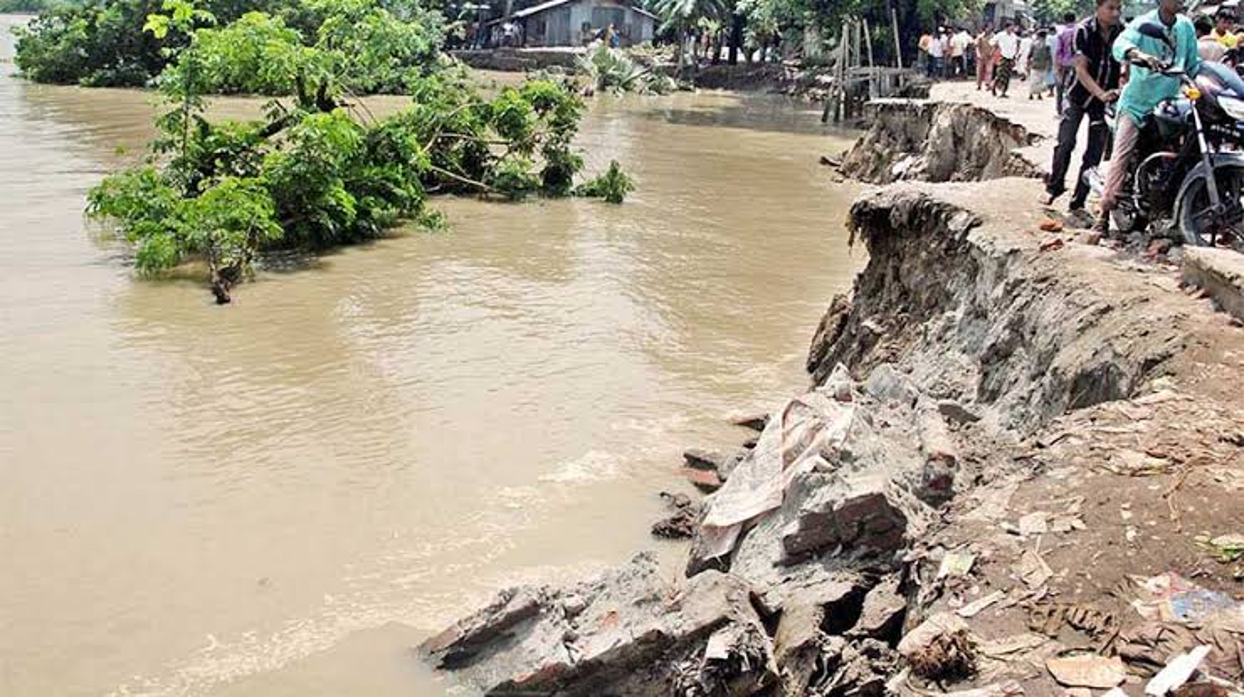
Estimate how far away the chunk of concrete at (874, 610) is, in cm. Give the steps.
Edges: (895, 576), (871, 637)
Physical size ≈ 23.1 cm
Size in the image = √((895 - 871)² + (637 - 576)²) = 66 px
Focal length ≈ 1070 px
Distance from the camera = focal length × physical size / size in the image = 1070 × 23.1 / 66 = 374.5 cm
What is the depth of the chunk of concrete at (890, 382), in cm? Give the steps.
Edges: (869, 373), (916, 402)
Physical size ≈ 34.2 cm
Size in the image = √((916 - 869)² + (402 - 373)²) = 55 px
Distance from the camera = focal length × physical size / size in the image = 1070 × 34.2 / 55 = 665.3 cm
